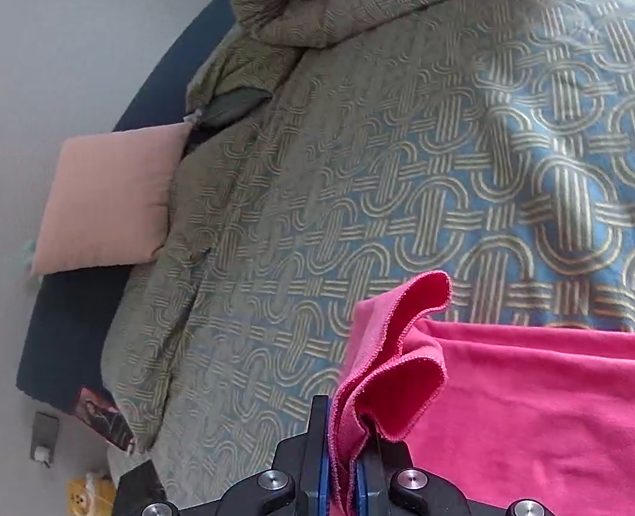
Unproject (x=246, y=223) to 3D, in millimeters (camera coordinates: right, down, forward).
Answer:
(-114, -57, 600)

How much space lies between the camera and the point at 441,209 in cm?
29.8

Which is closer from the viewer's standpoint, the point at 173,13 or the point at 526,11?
the point at 526,11

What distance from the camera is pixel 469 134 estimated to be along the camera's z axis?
0.311m

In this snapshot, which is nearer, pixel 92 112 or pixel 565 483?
pixel 565 483

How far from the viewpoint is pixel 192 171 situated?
77.9 centimetres

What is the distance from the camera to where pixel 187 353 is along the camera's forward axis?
1.915 feet

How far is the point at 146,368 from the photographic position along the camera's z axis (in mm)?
586

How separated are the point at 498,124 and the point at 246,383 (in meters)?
0.374

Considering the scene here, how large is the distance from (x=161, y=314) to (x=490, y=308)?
22.68 inches

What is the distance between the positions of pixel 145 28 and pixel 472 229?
1.399 m

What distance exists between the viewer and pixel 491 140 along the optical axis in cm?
28.4

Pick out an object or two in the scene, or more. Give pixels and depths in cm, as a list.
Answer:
- pink pillow (108,203): 80.2 cm
- pants (614,460): 12.1 cm

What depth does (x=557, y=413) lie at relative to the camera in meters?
0.159

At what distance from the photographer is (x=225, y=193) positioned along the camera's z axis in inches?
27.39

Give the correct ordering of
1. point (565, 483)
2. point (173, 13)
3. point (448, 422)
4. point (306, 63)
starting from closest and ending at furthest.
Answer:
point (565, 483), point (448, 422), point (306, 63), point (173, 13)

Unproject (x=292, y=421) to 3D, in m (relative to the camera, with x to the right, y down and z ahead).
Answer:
(-0.025, 0.150, 0.325)

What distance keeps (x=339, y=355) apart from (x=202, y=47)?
1.221 metres
